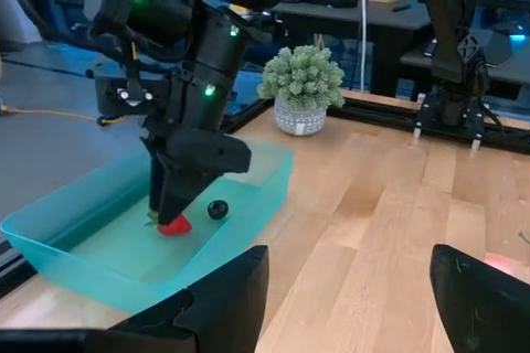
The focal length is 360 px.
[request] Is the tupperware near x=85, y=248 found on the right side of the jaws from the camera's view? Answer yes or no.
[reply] no
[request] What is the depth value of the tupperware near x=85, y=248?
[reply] 38.4 centimeters
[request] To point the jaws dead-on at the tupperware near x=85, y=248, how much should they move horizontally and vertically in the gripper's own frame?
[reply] left 26.4 centimeters, down 12.3 centimeters
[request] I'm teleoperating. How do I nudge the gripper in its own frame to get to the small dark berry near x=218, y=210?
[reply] left 13.2 centimeters, down 10.0 centimeters, forward 30.3 centimeters
